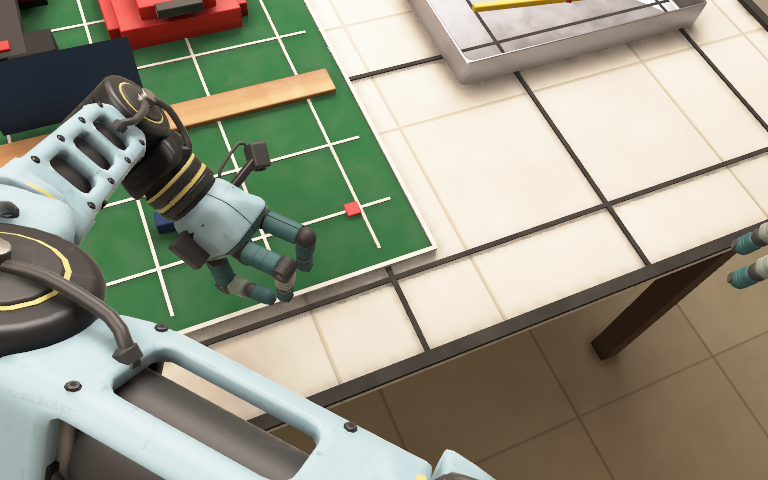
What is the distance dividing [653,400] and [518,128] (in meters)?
0.950

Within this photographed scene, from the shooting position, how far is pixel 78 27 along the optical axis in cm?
88.2

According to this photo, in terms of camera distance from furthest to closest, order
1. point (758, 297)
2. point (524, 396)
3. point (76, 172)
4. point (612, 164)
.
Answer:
point (758, 297) → point (524, 396) → point (612, 164) → point (76, 172)

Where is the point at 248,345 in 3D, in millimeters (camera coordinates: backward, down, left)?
(-688, 112, 143)

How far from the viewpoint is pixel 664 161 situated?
87.7cm

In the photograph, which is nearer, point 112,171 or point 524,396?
point 112,171

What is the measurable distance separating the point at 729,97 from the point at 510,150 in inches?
14.30

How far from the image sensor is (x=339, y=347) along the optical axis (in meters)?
0.698

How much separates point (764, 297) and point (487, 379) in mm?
800

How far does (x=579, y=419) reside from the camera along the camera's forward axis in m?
1.487

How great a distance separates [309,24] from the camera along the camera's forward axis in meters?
0.932

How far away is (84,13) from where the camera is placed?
2.943 ft

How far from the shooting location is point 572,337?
1.588 metres

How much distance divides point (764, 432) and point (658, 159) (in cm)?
99.3

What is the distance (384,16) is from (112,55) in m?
0.398

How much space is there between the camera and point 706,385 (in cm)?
156.1

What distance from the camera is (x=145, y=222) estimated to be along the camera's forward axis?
74.1cm

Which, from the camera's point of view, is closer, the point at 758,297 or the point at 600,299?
the point at 600,299

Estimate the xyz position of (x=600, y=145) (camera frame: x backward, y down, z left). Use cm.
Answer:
(-88.0, -12.8, -29.3)

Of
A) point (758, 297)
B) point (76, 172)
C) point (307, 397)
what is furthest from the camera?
point (758, 297)

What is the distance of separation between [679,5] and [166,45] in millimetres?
788

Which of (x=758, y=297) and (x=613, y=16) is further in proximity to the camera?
(x=758, y=297)

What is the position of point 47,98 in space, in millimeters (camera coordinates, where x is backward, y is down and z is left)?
(-760, -166, 394)
